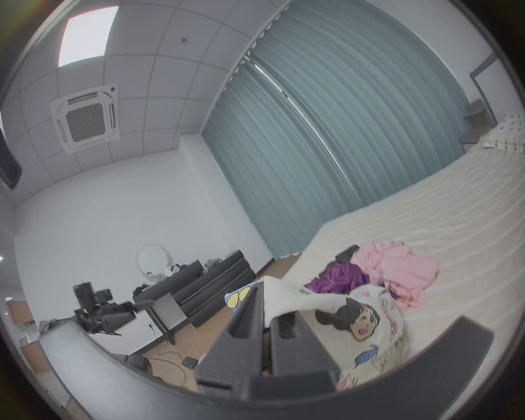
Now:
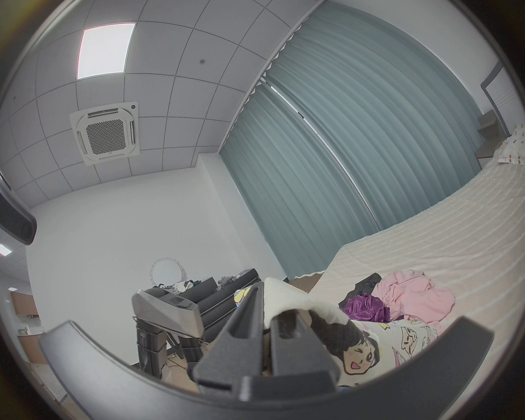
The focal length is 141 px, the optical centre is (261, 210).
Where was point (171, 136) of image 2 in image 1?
[151, 117]
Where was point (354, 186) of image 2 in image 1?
[336, 165]
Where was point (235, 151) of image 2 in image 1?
[218, 132]
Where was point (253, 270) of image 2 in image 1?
[239, 251]
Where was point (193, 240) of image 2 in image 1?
[177, 224]
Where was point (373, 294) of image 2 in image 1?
[351, 261]
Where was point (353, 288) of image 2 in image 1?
[333, 259]
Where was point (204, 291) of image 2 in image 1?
[191, 275]
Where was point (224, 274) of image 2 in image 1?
[210, 257]
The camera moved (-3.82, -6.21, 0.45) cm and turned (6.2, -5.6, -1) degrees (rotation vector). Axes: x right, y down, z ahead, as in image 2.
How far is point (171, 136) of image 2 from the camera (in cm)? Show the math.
Same point in image 1: (151, 117)
Lens distortion: too large to triangulate
Depth by eye ≈ 184.2 cm
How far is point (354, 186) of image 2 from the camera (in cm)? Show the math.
Same point in image 1: (336, 165)
Lens distortion: too large to triangulate
Depth by eye ≈ 127.4 cm
